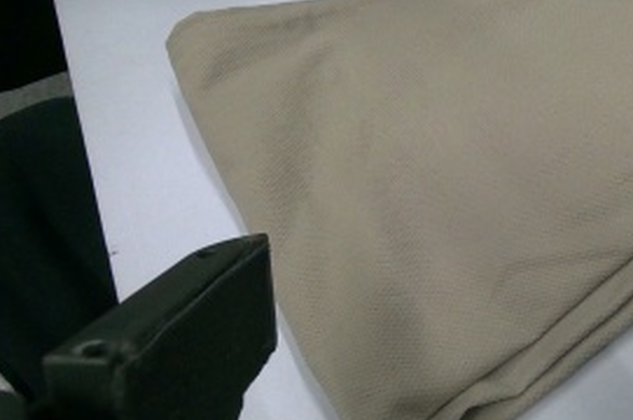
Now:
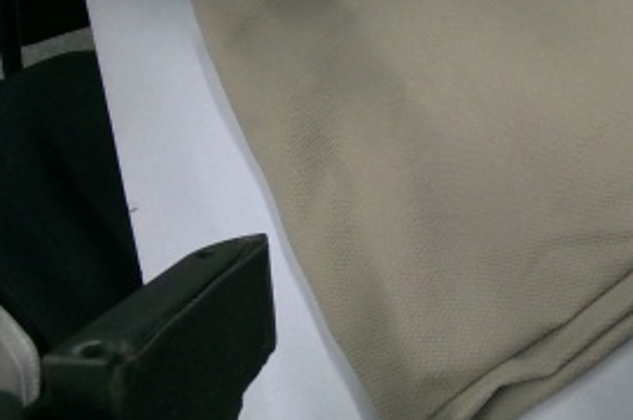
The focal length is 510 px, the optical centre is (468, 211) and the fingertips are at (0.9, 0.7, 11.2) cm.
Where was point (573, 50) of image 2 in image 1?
[534, 79]
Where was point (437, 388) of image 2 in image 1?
[409, 413]
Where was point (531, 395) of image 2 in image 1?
[502, 414]
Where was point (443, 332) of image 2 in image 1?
[412, 358]
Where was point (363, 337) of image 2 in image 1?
[336, 366]
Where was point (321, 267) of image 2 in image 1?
[296, 300]
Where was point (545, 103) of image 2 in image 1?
[508, 132]
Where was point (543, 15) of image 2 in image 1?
[504, 47]
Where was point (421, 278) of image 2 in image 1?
[391, 307]
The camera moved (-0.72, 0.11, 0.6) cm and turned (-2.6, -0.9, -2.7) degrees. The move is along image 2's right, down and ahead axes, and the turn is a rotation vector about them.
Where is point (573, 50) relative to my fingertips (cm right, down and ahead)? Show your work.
Same point in image 1: (534, 79)
Lens distortion: small
With the camera's turn undone = (534, 79) rotated by (2.6, 0.9, 2.7) degrees = (550, 57)
Shift in x = 550 - 573 = -23 px
Pixels from centre = 550 - 468 = 82 px
Depth = (focal length * move right - pixels from centre * move ahead) / shift = (510 * (-0.72) - 82 * 0.6) / (-23) = (-367.2 - 49.2) / (-23) = -416.4 / (-23) = 18.1 cm
Right of the camera = (x - centre x) * depth / focal length = (573 - 468) * 18.1 / 510 = 3.7 cm
Down from the camera = (y - centre y) * depth / focal length = (50 - 211) * 18.1 / 510 = -5.7 cm
From the fingertips = (right, down, depth) - fingertips = (3.7, -5.7, 18.1) - (0.9, 0.7, 11.2) = (2.8, -6.4, 6.9) cm
Would closing now pinch that exact spot? no
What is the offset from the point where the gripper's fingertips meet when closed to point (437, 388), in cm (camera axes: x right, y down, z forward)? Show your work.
Same point in image 1: (409, 413)
Lens distortion: small
With the camera's turn undone = (409, 413) rotated by (2.6, 0.9, 2.7) degrees = (409, 384)
Shift in x = 409 - 437 = -28 px
Pixels from centre = 409 - 468 = -59 px
Depth = (focal length * move right - pixels from centre * move ahead) / shift = (510 * (-0.72) - (-59) * 0.6) / (-28) = (-367.2 - (-35.4)) / (-28) = -331.8 / (-28) = 11.8 cm
Right of the camera = (x - centre x) * depth / focal length = (437 - 468) * 11.8 / 510 = -0.7 cm
Down from the camera = (y - centre y) * depth / focal length = (388 - 211) * 11.8 / 510 = 4.1 cm
From the fingertips = (right, down, depth) - fingertips = (-0.7, 4.1, 11.8) - (0.9, 0.7, 11.2) = (-1.6, 3.4, 0.6) cm
Would closing now pinch that exact spot? no
